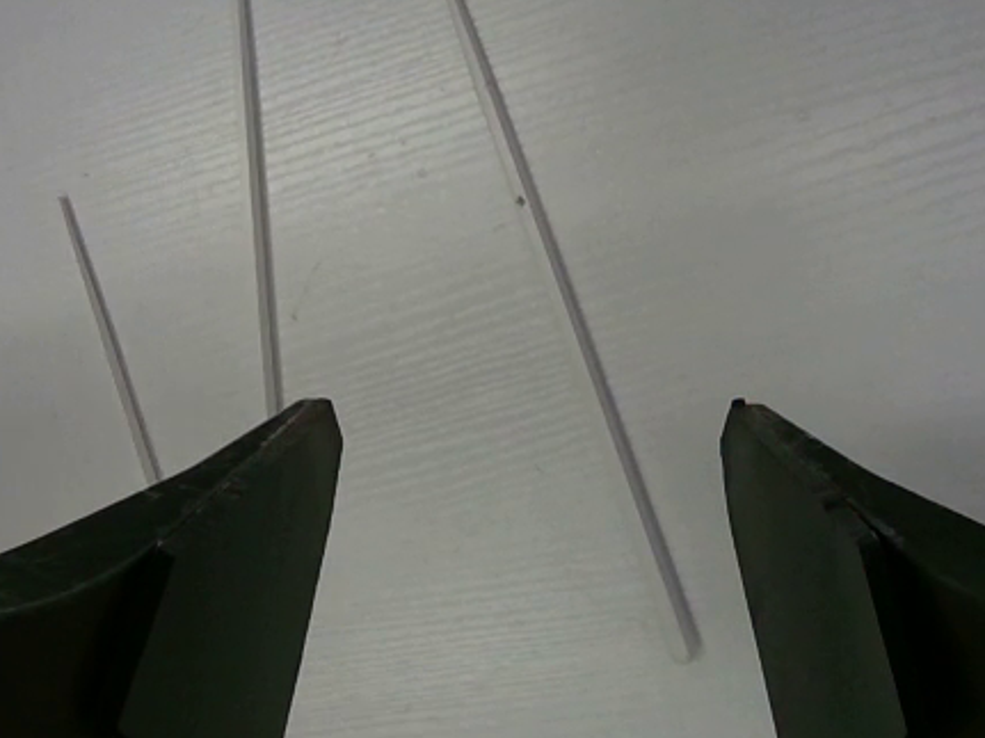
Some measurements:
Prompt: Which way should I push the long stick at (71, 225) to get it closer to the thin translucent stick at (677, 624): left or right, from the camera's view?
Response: right

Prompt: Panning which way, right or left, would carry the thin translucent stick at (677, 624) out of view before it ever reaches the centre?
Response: left

